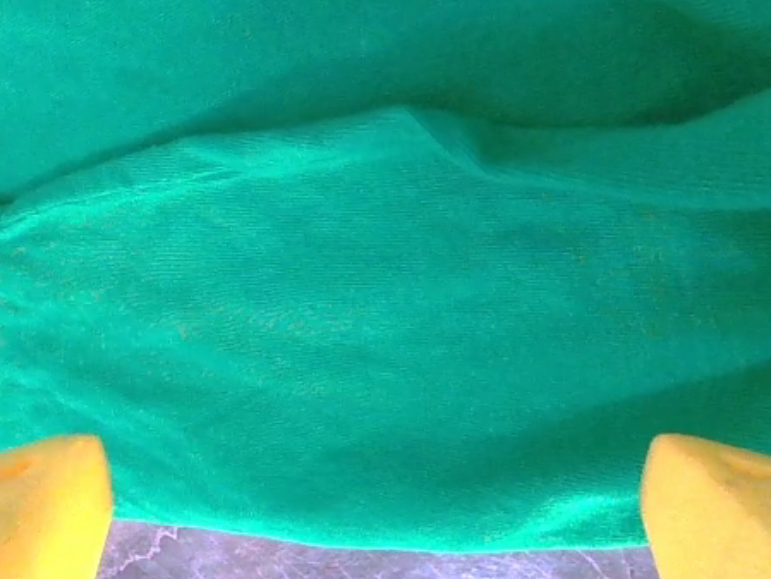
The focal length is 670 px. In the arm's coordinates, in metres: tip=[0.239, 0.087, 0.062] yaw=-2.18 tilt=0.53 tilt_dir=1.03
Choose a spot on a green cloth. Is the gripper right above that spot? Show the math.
Green cloth: at (375, 167)
Spot straight below the gripper: (492, 305)
Gap right in the picture ≈ -0.025 m
Gap up in the picture ≈ 0.024 m
Picture right, in the arm's axes = (cos(yaw), sin(yaw)) = (cos(-2.18), sin(-2.18)) = (-0.572, -0.820)
Picture up, in the arm's axes = (-sin(yaw), cos(yaw)) = (0.820, -0.572)
Move = gap right * picture right + gap up * picture up = -0.025 * (-0.572, -0.820) + 0.024 * (0.820, -0.572) = (0.034, 0.007) m
New position = tip + move = (0.239, 0.087) + (0.034, 0.007) = (0.273, 0.094) m
Distance to move = sqrt(0.034^2 + 0.007^2) = 0.035 m
Lined up (within 0.02 m)? 0.035 >= 0.02, so no
